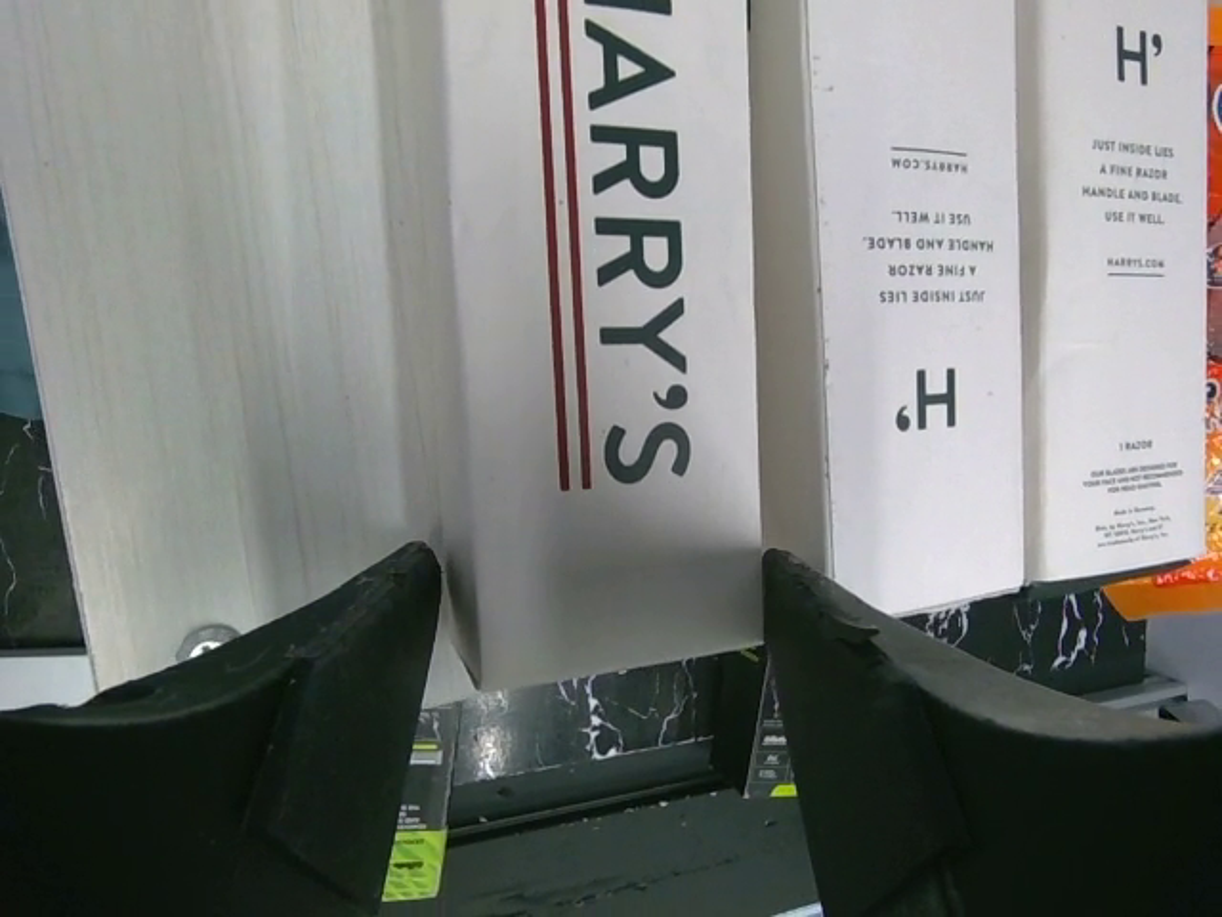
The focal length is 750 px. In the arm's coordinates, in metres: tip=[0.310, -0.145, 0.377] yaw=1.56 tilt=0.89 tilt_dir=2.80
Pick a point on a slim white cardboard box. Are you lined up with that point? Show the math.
Slim white cardboard box: at (1114, 67)
Spot straight below the gripper: (604, 562)
Gap right in the picture ~ 0.113 m
Gap up in the picture ~ 0.109 m
Picture right, in the arm's axes = (cos(yaw), sin(yaw)) = (cos(1.56), sin(1.56)) = (0.011, 1.000)
Picture up, in the arm's axes = (-sin(yaw), cos(yaw)) = (-1.000, 0.011)
Move = gap right * picture right + gap up * picture up = 0.113 * (0.011, 1.000) + 0.109 * (-1.000, 0.011) = (-0.108, 0.114) m
Goal = tip + move = (0.310, -0.145) + (-0.108, 0.114) = (0.202, -0.031) m
Length of the move = sqrt((-0.108)**2 + 0.114**2) = 0.157 m
Lined up (within 0.02 m)? 0.157 >= 0.02, so no
